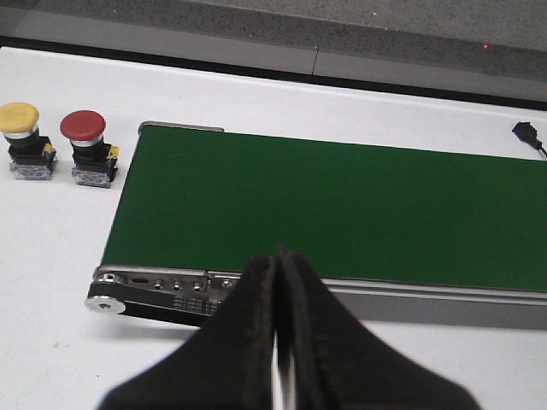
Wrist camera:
Q1. Given the spot at pixel x=403, y=374 and the spot at pixel x=214, y=190, return the one closer to the camera.
A1. the spot at pixel x=403, y=374

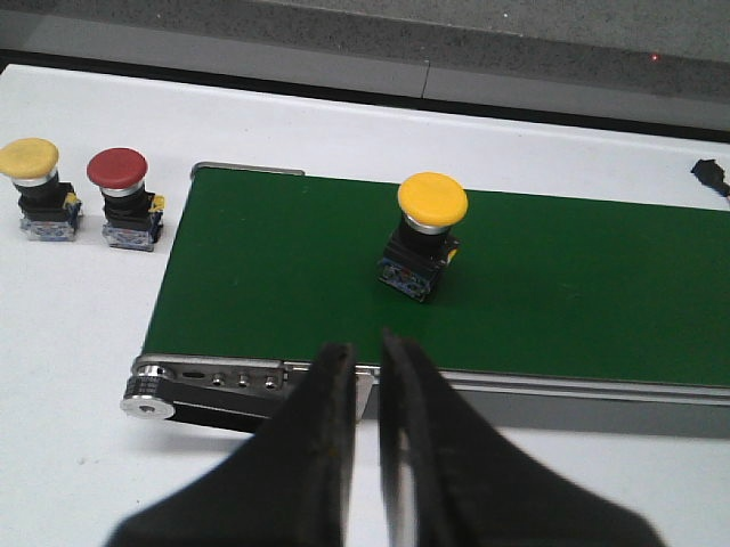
Q2. Given the spot at pixel x=614, y=114 and the spot at pixel x=186, y=154, return the one closer to the camera.
A2. the spot at pixel x=186, y=154

